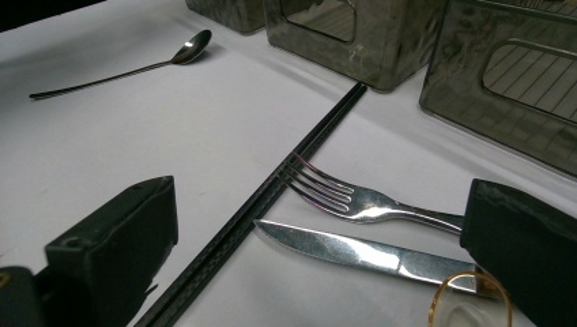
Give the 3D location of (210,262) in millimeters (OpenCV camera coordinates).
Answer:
(-40, 51, 151)

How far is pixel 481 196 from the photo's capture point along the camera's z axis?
0.254 ft

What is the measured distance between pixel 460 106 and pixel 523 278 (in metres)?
0.146

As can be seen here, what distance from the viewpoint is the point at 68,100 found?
27.9 cm

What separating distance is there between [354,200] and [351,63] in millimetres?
122

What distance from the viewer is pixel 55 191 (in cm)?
20.0

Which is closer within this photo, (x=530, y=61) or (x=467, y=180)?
(x=467, y=180)

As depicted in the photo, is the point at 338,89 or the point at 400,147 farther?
the point at 338,89

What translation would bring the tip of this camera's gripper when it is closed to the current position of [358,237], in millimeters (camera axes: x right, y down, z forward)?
(27, 31, 39)

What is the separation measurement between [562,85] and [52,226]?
0.356 metres

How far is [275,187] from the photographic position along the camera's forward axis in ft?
0.590

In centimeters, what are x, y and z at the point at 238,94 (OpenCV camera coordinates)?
(-4.2, -5.9, 25.2)

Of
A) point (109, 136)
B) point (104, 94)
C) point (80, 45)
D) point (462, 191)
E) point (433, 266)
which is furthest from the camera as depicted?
point (80, 45)

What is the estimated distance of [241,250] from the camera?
0.155 meters

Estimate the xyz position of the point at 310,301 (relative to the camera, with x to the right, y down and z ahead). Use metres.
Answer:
(0.010, 0.063, 0.134)

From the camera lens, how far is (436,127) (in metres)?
0.200

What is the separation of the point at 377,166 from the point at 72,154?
0.224 meters

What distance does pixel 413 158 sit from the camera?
0.184 m

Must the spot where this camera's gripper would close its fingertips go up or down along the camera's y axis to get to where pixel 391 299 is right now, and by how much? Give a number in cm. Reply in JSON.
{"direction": "down", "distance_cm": 5.4}

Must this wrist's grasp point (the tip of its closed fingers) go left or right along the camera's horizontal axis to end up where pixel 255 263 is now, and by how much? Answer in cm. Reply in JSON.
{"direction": "left", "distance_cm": 2.6}

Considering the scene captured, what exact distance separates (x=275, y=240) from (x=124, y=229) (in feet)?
0.339

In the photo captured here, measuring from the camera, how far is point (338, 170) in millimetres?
184

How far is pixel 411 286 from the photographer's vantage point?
0.133 metres

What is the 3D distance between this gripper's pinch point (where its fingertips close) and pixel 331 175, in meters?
0.072

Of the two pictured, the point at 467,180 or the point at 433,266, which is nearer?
the point at 433,266

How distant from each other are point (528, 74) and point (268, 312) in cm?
25.2

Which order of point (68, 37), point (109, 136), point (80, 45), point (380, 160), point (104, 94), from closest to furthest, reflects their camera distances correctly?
point (380, 160) → point (109, 136) → point (104, 94) → point (80, 45) → point (68, 37)
